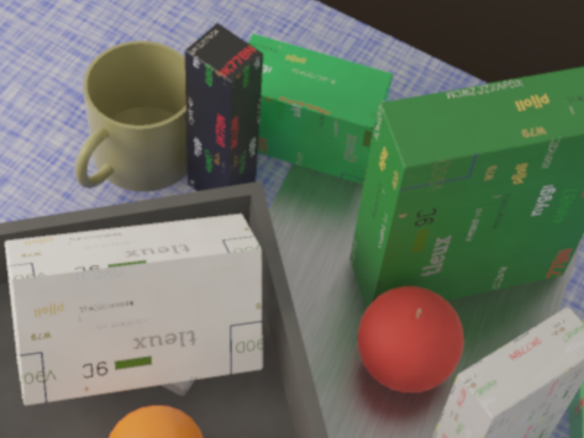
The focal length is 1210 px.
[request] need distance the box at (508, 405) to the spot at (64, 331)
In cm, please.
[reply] Approximately 31.0 cm
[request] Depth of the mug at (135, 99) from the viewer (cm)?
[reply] Approximately 107.3 cm
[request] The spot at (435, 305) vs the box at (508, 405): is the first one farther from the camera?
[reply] Yes
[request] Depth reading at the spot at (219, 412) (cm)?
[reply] Approximately 93.0 cm
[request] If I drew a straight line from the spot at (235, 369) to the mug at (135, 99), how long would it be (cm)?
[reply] Approximately 29.3 cm
